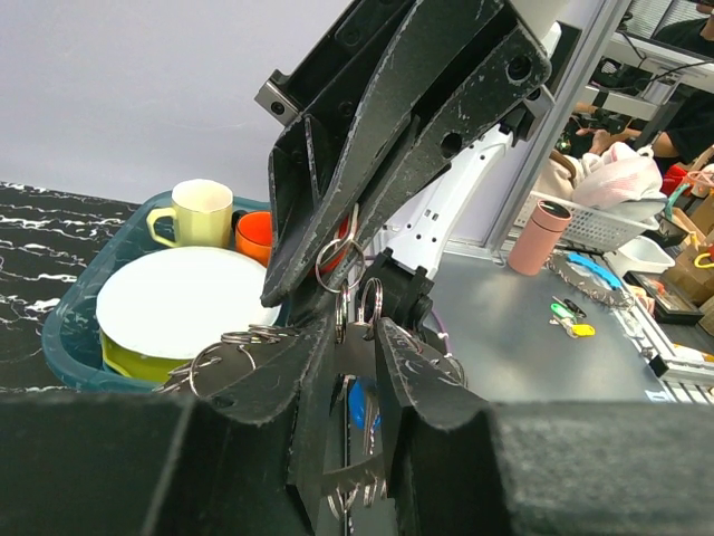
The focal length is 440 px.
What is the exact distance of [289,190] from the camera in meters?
0.177

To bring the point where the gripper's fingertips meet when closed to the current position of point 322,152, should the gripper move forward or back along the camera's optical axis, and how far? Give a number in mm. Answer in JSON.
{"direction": "forward", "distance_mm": 18}

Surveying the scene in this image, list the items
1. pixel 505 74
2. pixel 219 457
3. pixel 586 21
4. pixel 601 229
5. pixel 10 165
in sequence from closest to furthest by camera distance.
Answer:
pixel 219 457
pixel 505 74
pixel 586 21
pixel 10 165
pixel 601 229

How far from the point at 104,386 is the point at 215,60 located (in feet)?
1.671

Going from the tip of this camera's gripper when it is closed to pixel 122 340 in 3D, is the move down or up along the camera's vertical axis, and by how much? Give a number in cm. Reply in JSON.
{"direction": "down", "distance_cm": 5.1}

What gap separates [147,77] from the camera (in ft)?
2.220

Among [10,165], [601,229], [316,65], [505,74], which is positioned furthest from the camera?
[601,229]

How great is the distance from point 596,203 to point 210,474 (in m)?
0.990

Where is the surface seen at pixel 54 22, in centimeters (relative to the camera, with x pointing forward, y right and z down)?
(62.5, -44.2, -36.1)

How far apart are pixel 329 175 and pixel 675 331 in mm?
2811

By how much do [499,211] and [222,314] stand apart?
0.574m

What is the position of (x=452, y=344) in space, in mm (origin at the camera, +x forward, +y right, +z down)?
(654, 141, 109)

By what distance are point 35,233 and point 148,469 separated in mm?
766

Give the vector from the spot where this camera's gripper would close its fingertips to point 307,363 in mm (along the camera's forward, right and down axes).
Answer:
(-50, -10, 2)

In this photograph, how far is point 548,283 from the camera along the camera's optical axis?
0.837 meters

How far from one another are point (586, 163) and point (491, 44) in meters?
0.948

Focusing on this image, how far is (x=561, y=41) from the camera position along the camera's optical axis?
442 mm

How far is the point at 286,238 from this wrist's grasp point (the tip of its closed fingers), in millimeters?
40

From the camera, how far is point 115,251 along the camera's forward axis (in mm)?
542

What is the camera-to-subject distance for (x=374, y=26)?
6.03 inches

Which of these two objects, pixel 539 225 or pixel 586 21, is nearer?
pixel 586 21

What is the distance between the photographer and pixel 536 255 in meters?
0.813

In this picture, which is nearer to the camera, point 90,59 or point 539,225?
point 90,59

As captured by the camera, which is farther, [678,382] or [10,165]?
[10,165]

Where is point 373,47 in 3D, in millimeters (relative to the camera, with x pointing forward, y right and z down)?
(152, 5, -79)

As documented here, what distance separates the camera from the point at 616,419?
3.3cm

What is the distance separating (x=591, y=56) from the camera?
67.0 centimetres
